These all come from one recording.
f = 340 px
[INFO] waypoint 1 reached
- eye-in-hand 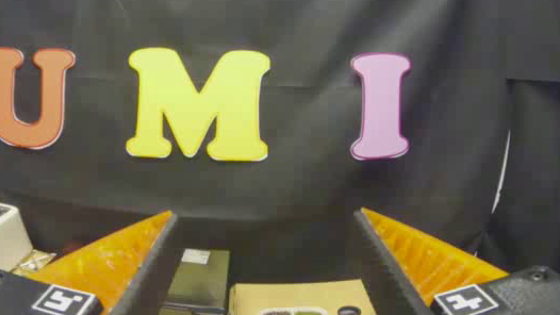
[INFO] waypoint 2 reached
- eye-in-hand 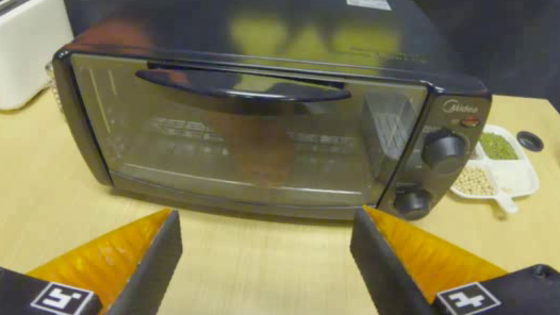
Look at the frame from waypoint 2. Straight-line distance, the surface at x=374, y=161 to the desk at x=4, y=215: 41 centimeters.
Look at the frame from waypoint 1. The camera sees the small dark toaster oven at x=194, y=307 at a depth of 49 centimeters.
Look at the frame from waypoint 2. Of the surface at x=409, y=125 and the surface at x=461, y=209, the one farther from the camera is the surface at x=461, y=209.
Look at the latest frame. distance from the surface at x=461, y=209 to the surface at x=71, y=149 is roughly 50 centimeters
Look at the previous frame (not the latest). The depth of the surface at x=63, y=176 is 79 centimeters.
